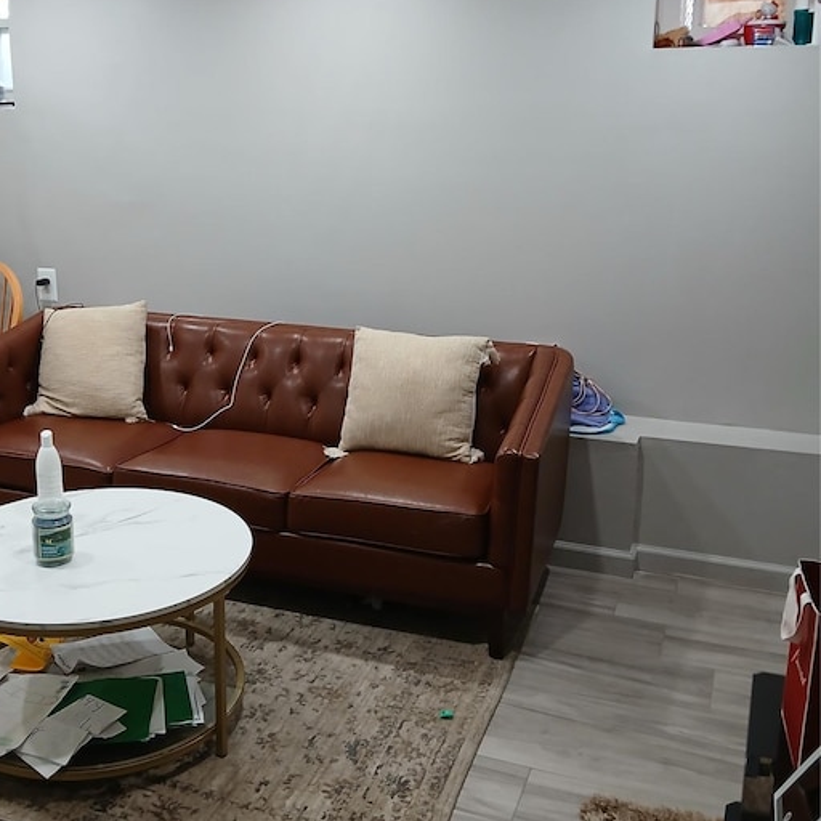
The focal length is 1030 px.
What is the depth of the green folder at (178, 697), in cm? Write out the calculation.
Edges: (172, 672), (181, 728)
Real size ≈ 14.5 cm
Apparent size = √((181 − 172)² + (728 − 672)²) = 57 px
Depth = focal length × real size ÷ apparent size = 1030 × 14.5 ÷ 57 = 262.0 cm
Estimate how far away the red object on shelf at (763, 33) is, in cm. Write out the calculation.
Edges: (742, 32), (783, 32)
Real size ≈ 13.3 cm
Apparent size = 783 − 742 = 41 px
Depth = focal length × real size ÷ apparent size = 1030 × 13.3 ÷ 41 = 334.1 cm
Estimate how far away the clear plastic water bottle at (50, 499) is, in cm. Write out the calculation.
Edges: (47, 430), (54, 567)
Real size ≈ 33.4 cm
Apparent size = √((54 − 47)² + (567 − 430)²) = 137 px
Depth = focal length × real size ÷ apparent size = 1030 × 33.4 ÷ 137 = 251.1 cm
